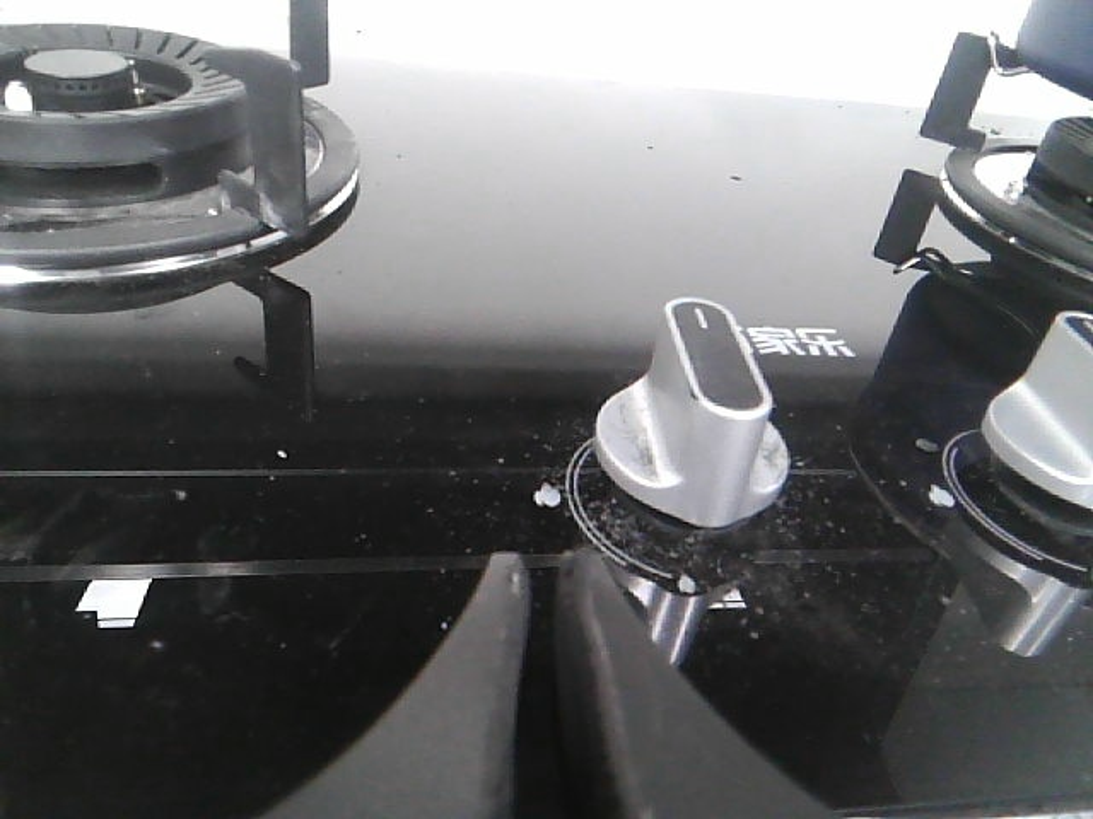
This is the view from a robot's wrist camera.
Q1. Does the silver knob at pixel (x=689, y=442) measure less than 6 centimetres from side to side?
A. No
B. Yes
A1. B. Yes

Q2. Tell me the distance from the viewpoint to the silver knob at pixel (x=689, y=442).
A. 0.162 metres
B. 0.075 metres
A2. A. 0.162 metres

